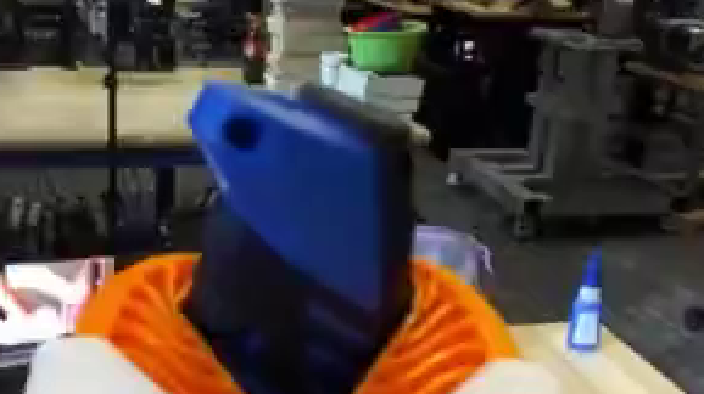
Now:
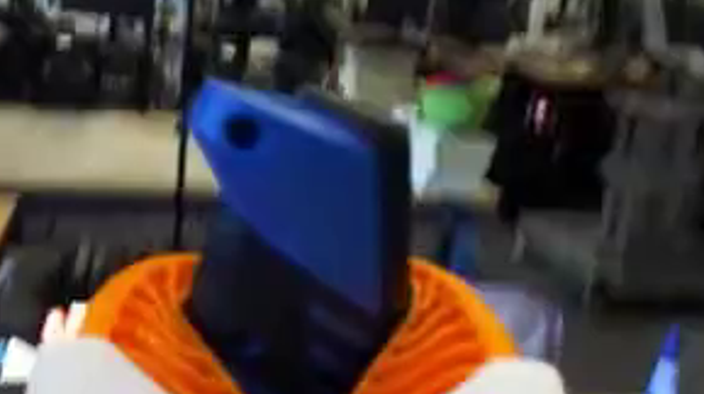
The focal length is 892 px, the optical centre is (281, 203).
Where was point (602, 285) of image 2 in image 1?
[532, 215]
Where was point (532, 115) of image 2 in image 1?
[459, 56]
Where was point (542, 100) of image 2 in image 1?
[467, 42]
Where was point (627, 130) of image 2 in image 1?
[550, 66]
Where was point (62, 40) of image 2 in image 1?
out of view
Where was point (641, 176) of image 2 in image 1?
[566, 110]
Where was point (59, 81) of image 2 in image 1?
out of view
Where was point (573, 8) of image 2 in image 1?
out of view
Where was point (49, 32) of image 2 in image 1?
out of view
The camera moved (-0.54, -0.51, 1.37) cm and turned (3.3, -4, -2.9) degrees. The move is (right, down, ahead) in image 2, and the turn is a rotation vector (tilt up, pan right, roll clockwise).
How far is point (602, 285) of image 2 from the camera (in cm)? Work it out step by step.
Match in image 1: (532, 215)
Lens distortion: small
With the camera's turn undone = (532, 215) rotated by (-3.3, 4, 2.9) degrees = (599, 282)
Parallax in x = 599 − 602 = -3 px, too small to triangulate
Depth by eye ≈ 372.9 cm
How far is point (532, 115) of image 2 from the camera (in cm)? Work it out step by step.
Match in image 1: (459, 56)
Lens distortion: small
With the camera's turn undone = (459, 56) rotated by (-3.3, 4, 2.9) degrees = (529, 117)
Parallax in x = 529 − 532 = -3 px, too small to triangulate
Depth by eye ≈ 435.1 cm
